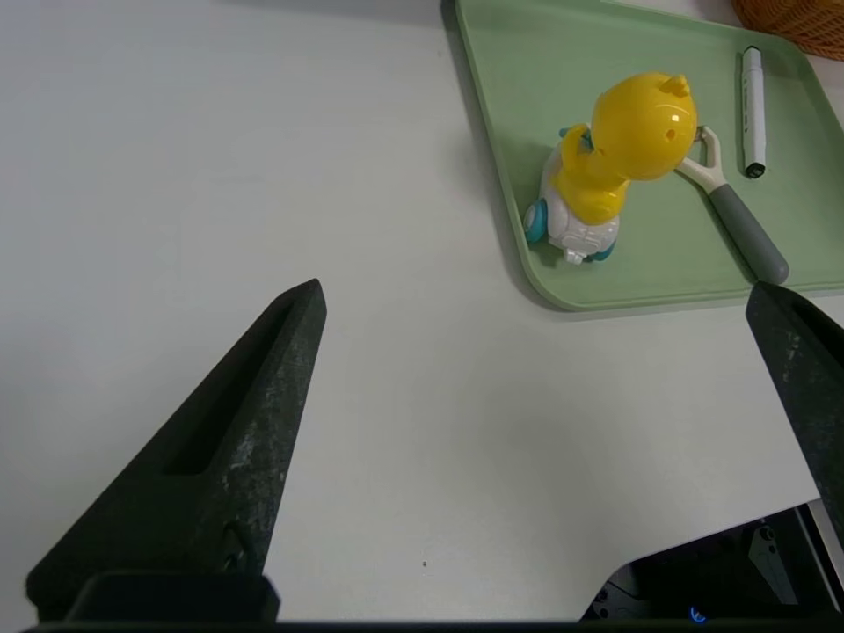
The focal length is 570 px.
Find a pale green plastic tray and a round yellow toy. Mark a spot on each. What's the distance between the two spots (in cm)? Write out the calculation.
Pale green plastic tray: at (555, 49), depth: about 43.8 cm
Round yellow toy: at (633, 148), depth: about 28.2 cm
Gap across the image: about 12.3 cm
Depth gap = 43.8 - 28.2 = 15.6 cm
Total distance = sqrt(gap across the image^2 + depth gap^2) = sqrt(12.3^2 + 15.6^2) = 19.9 cm
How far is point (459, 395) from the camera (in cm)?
30.5
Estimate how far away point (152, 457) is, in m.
0.08
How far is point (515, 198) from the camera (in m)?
0.37
